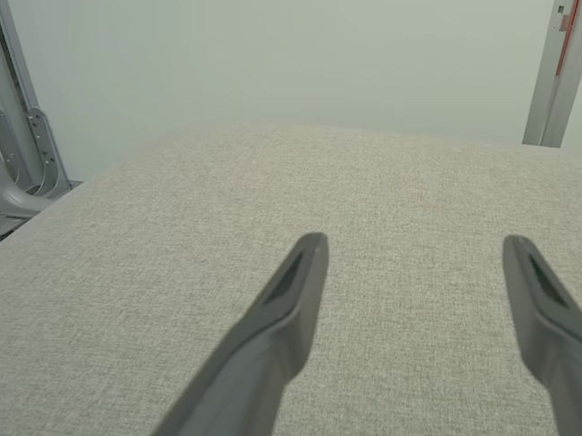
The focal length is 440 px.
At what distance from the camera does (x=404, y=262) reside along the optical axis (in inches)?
11.41

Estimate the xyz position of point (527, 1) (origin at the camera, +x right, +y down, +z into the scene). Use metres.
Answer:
(0.384, -0.363, 0.645)

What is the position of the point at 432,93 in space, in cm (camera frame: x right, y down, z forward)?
(25.7, -23.4, 76.7)

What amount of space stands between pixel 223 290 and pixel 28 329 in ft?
0.353

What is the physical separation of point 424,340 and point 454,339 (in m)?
0.018

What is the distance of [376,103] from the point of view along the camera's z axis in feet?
2.659

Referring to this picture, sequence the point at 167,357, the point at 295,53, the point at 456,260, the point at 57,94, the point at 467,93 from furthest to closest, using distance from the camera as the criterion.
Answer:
the point at 57,94, the point at 295,53, the point at 467,93, the point at 456,260, the point at 167,357

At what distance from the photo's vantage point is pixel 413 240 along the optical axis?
309 millimetres

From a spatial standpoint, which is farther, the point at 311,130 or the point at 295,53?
the point at 295,53

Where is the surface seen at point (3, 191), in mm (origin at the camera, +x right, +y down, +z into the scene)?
(-543, -51, 975)

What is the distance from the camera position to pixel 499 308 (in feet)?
0.809

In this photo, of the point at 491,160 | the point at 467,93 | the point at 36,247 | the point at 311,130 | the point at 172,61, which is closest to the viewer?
the point at 36,247

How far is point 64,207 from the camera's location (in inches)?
16.45

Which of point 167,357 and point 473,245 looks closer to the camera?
point 167,357

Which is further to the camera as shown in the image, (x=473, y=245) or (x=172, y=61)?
(x=172, y=61)

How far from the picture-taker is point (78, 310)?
0.292m

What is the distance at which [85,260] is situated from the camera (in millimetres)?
334

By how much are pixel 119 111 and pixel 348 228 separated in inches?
31.14

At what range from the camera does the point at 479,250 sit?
29.1 cm

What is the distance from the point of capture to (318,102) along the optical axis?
0.844m

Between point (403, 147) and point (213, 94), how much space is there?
1.758ft

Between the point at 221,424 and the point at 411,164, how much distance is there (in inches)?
15.10
